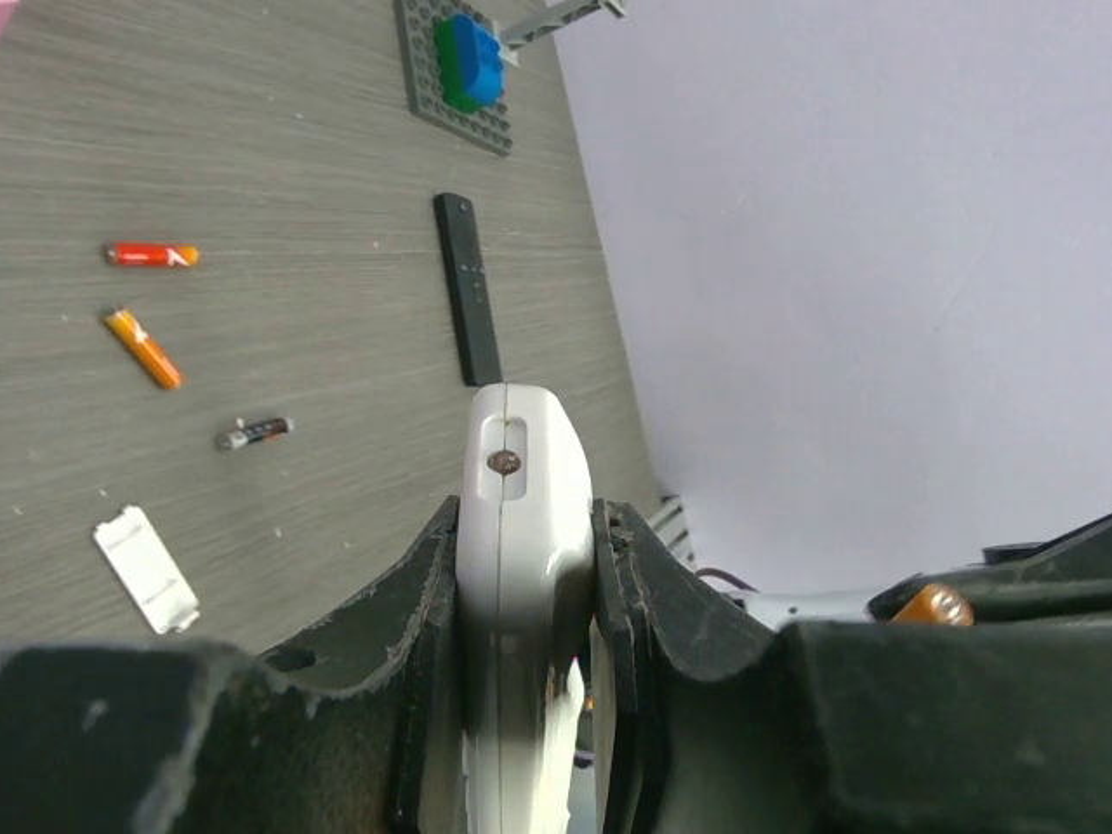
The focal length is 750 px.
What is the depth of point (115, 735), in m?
0.03
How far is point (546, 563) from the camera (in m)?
0.10
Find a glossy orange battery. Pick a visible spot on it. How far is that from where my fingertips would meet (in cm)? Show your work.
Where the fingertips would meet: pixel (538, 511), depth ≈ 14.9 cm
Glossy orange battery: pixel (122, 322), depth ≈ 34.1 cm
Ahead = object depth − fingertip depth = 34.1 − 14.9 = 19.2 cm
Right of the fingertips ≈ -19.4 cm
Down from the fingertips ≈ -6.2 cm
Distance = √(ahead² + right² + down²) = √(19.2² + (-19.4)² + (-6.2)²) = 28.0 cm
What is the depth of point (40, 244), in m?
0.32
